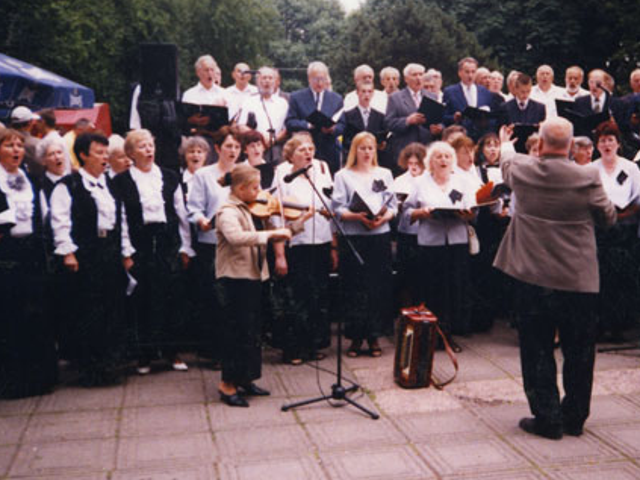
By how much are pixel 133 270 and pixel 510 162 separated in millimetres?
3499

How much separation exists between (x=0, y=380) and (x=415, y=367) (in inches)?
134

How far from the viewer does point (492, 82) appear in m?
10.5

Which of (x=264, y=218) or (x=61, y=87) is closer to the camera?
(x=264, y=218)

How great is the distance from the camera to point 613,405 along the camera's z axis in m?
6.04

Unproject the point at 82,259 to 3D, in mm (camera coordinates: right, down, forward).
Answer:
(-1983, 162, 6623)

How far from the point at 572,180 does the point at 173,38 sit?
117 feet

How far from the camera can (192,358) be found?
771 cm

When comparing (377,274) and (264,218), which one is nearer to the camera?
(264,218)

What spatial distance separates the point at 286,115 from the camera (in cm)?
976

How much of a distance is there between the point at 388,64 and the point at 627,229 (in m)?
12.5

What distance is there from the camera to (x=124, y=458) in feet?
17.0

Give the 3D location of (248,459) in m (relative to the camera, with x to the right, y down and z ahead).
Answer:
(-0.46, 1.44, 5.13)

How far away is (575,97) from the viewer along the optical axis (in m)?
10.0

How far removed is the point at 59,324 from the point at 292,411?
7.49 ft

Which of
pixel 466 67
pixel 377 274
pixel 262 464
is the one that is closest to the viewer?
pixel 262 464

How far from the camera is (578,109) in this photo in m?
8.88

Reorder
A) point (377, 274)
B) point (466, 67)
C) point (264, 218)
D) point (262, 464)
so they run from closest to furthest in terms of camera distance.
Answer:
point (262, 464) → point (264, 218) → point (377, 274) → point (466, 67)

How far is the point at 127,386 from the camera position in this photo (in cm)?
678

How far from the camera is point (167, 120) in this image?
333 inches

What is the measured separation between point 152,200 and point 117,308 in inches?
38.7

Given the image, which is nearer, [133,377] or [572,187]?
[572,187]

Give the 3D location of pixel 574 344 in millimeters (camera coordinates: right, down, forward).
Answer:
(1792, 738, 5309)
